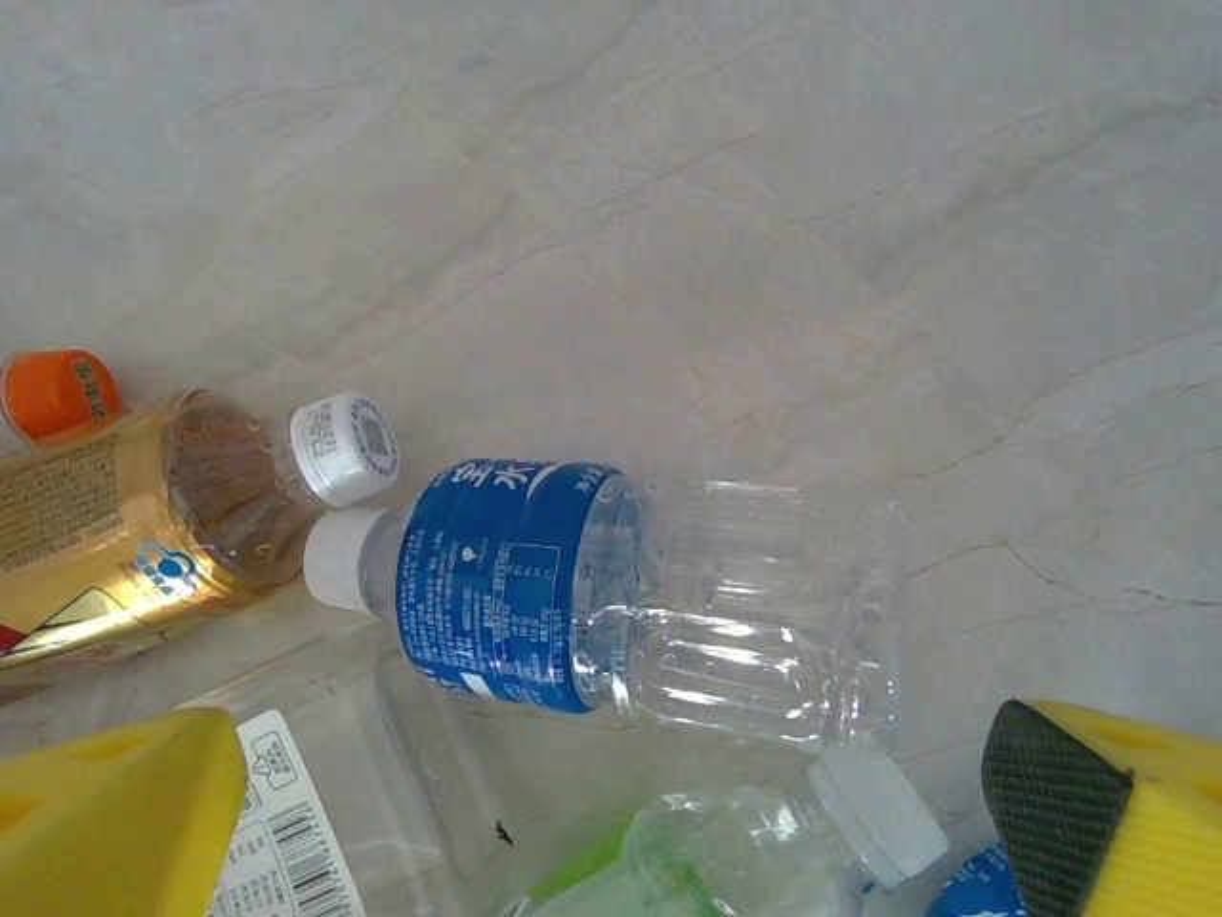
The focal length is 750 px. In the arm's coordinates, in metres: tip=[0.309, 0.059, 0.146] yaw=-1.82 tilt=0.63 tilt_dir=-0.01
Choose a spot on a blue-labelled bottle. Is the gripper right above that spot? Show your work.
Blue-labelled bottle: at (575, 612)
Where the gripper would land: (670, 668)
Offset right in the picture ≈ -0.021 m
Offset up in the picture ≈ 0.012 m
Picture right, in the arm's axes = (cos(yaw), sin(yaw)) = (cos(-1.82), sin(-1.82)) = (-0.247, -0.969)
Picture up, in the arm's axes = (-sin(yaw), cos(yaw)) = (0.969, -0.247)
Move = offset right × picture right + offset up × picture up = -0.021 × (-0.247, -0.969) + 0.012 × (0.969, -0.247) = (0.017, 0.017) m
Target = tip + move = (0.309, 0.059) + (0.017, 0.017) = (0.326, 0.076) m
Length of the move = √(0.017² + 0.017²) = 0.024 m
Lined up (within 0.02 m)? 0.024 ≥ 0.02, so no
